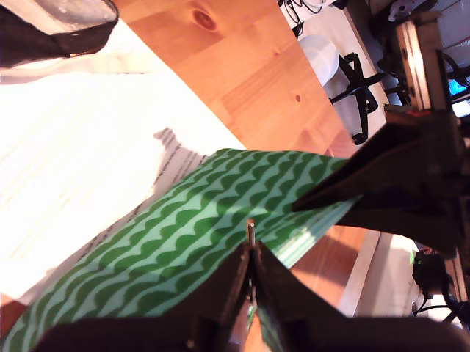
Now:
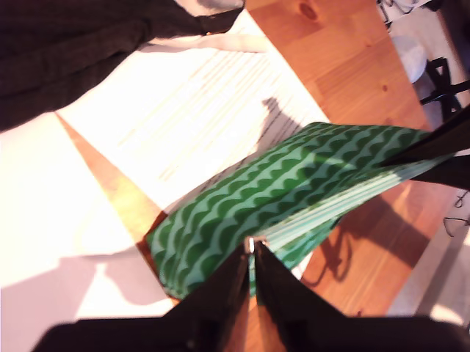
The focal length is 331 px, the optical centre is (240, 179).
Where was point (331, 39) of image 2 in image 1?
[235, 51]
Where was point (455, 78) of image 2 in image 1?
[366, 72]
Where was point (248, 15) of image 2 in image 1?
[127, 29]
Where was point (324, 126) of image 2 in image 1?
[231, 155]
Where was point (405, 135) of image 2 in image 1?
[316, 167]
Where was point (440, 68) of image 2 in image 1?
[352, 63]
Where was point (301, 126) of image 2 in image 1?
[207, 155]
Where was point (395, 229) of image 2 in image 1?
[323, 248]
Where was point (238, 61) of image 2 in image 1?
[119, 86]
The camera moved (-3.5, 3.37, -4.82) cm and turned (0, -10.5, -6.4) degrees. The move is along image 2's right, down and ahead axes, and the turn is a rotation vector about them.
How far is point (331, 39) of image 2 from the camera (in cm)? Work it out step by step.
Match in image 1: (235, 51)
Lens distortion: small
Corrected for the turn = (235, 51) rotated by (0, 10.5, 6.4) degrees = (311, 52)
Shift in x = 311 − 331 = -20 px
Pixels from centre = 311 − 240 = 71 px
Depth = (focal length × move right − pixels from centre × move ahead) / shift = (331 × (-3.5) − 71 × (-4.82)) / (-20) = (-1158.5 − (-342.22)) / (-20) = -816.28 / (-20) = 40.8 cm
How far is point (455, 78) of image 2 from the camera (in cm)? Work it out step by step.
Match in image 1: (366, 72)
Lens distortion: small
Corrected for the turn = (366, 72) rotated by (0, 10.5, 6.4) degrees = (454, 81)
Shift in y = 81 − 78 = 3 px, too small to triangulate
Depth ≈ 244.5 cm
